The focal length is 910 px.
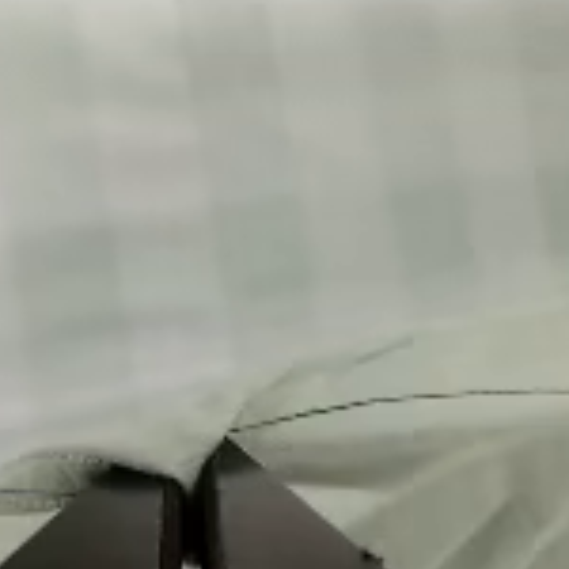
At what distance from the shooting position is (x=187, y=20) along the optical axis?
34.9cm

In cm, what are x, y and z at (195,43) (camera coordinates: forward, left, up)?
(34.9, 3.4, 9.2)

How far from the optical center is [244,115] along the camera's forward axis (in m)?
0.355

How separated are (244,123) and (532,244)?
0.140 m

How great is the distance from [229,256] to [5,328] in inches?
3.47

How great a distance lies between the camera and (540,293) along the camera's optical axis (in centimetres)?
40.5

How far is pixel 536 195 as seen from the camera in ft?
1.346

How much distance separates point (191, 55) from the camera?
0.348m

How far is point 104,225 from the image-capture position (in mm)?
327

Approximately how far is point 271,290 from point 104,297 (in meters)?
0.066

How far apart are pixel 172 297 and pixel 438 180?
12.8 cm

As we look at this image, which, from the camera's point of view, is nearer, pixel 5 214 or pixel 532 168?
pixel 5 214

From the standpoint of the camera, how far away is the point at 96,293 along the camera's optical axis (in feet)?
1.059

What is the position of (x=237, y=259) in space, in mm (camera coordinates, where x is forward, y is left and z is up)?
(347, 18, 9)

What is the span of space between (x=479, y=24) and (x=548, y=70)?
39 mm

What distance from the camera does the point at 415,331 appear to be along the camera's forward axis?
14.78 inches

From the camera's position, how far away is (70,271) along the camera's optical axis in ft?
1.049

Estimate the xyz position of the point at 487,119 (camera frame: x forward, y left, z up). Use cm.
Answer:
(40.3, -8.6, 7.1)

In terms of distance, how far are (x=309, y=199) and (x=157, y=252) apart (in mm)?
67
